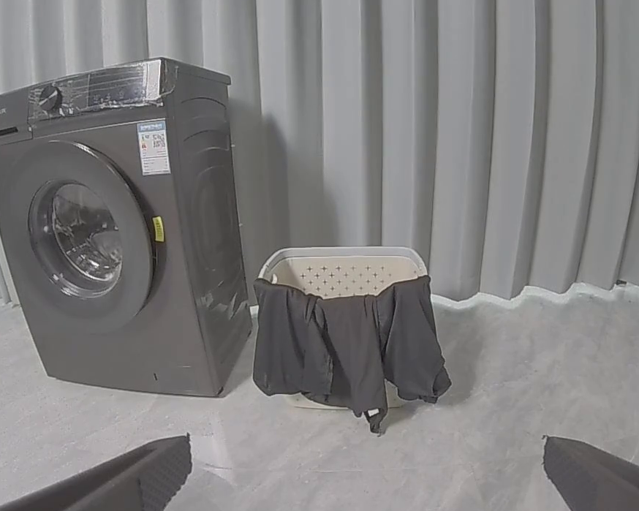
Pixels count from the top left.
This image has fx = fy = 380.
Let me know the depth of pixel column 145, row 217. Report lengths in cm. 82.1 cm.
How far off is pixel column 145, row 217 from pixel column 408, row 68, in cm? 92.0 cm.
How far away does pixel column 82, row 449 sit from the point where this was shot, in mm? 820 mm.
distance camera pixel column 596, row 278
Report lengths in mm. 1363 mm.
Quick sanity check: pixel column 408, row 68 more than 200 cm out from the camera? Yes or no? No.
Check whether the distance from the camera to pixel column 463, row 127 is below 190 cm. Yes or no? Yes.
